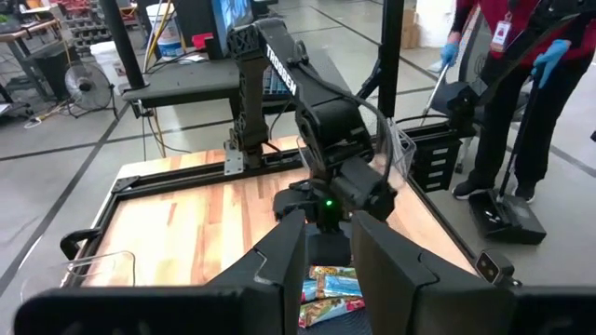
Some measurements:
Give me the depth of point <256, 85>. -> Maybe 0.602m.
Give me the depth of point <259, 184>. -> Maybe 0.784m.
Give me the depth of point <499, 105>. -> Maybe 1.378m.
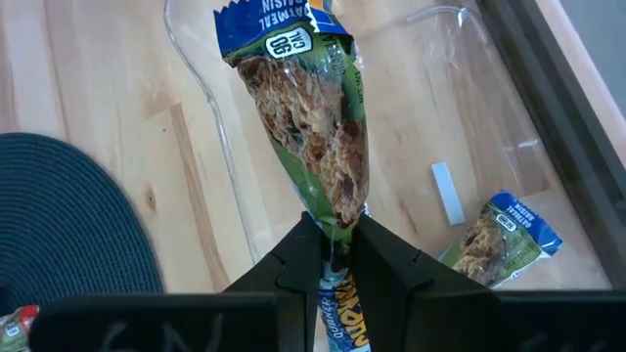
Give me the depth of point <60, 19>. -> Maybe 0.311m.
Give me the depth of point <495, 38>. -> Maybe 0.199m.
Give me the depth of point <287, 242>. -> Maybe 0.079m.
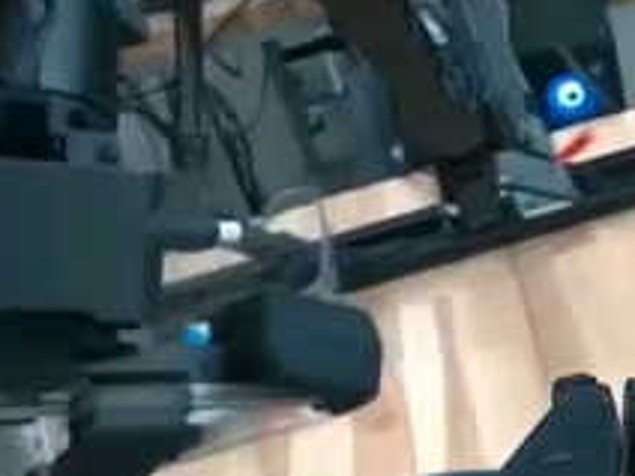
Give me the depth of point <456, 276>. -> Maybe 0.804m.
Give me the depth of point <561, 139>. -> Maybe 0.927m.
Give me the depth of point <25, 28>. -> Maybe 0.272m.
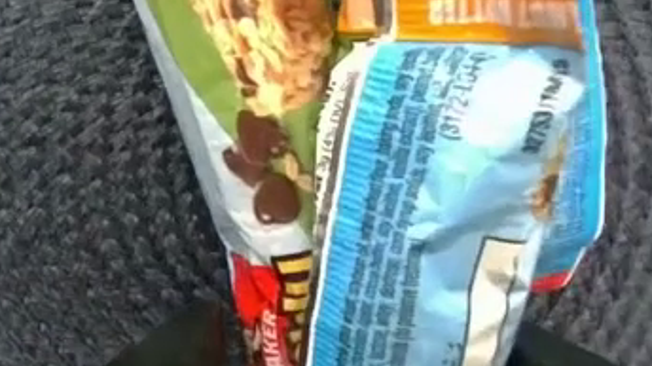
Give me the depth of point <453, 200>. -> Maybe 0.075m.
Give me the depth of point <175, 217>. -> Maybe 0.110m.
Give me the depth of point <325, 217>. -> Maybe 0.080m.
